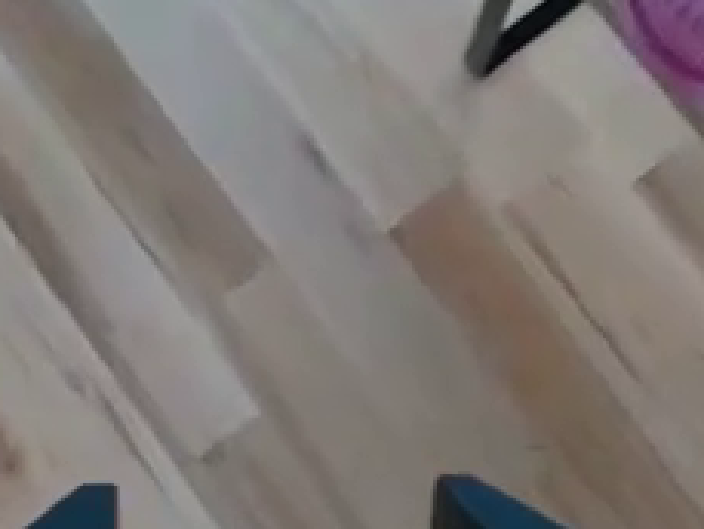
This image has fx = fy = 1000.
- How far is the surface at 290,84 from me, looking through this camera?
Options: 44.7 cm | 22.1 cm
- 44.7 cm
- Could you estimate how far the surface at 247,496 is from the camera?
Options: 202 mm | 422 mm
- 422 mm
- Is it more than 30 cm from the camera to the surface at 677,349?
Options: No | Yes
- Yes
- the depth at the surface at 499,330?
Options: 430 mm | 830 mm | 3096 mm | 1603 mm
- 430 mm
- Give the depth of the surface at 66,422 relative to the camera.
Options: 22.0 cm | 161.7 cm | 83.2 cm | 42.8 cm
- 42.8 cm
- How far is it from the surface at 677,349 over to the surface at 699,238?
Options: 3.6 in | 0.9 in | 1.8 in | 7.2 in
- 1.8 in
